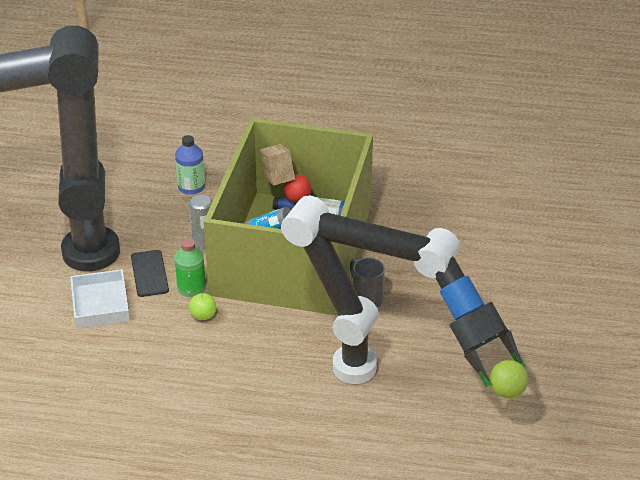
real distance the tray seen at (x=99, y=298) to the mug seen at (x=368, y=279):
62cm
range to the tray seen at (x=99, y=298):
313cm
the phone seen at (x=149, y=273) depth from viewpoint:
319cm
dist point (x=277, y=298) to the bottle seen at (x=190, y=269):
21cm
